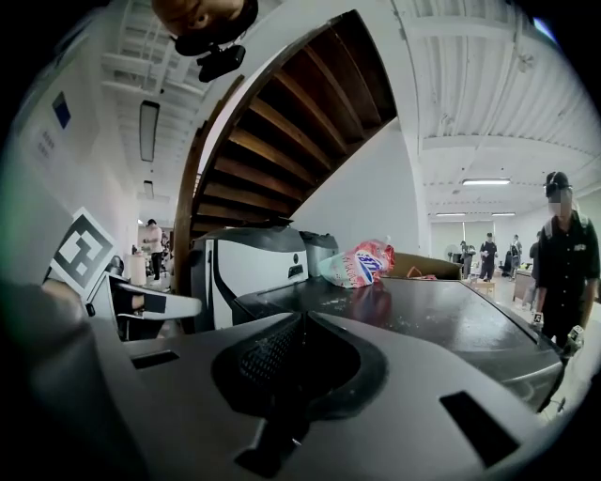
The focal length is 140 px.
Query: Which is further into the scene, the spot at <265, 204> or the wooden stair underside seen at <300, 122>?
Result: the spot at <265, 204>
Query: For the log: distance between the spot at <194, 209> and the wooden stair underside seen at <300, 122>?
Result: 1.40 meters
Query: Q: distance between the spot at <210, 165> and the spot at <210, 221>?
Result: 0.83 meters
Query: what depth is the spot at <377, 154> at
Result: 1.44 meters
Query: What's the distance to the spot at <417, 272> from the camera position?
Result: 0.59 meters
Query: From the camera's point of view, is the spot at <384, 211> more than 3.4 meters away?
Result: no
